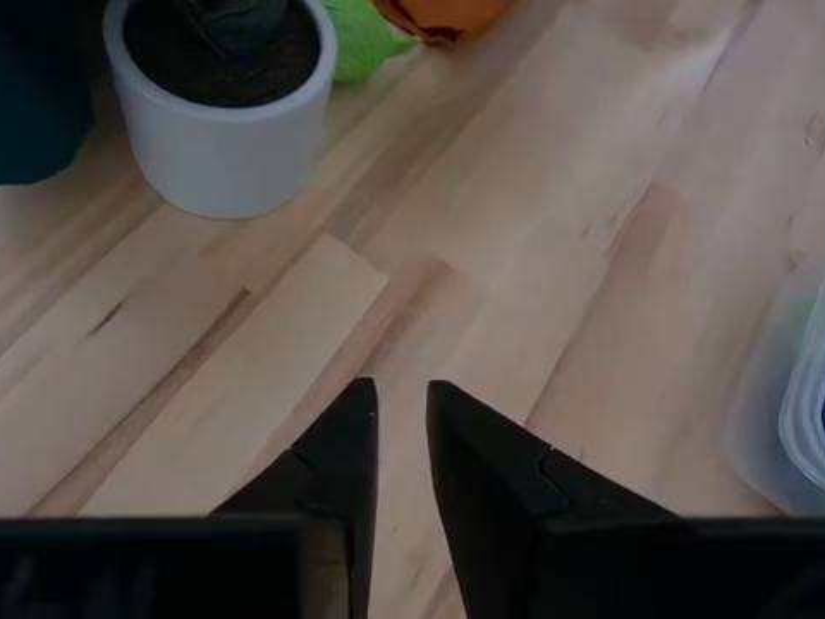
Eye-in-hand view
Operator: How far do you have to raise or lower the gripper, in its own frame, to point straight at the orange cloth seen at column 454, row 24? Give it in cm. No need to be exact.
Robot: up: 11 cm
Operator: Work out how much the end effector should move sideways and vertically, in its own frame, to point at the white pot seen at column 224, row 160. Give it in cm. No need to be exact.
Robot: left: 6 cm, up: 4 cm
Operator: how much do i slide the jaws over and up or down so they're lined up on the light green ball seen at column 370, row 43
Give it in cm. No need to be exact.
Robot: left: 0 cm, up: 9 cm
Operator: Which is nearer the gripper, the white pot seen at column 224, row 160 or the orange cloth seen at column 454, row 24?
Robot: the white pot
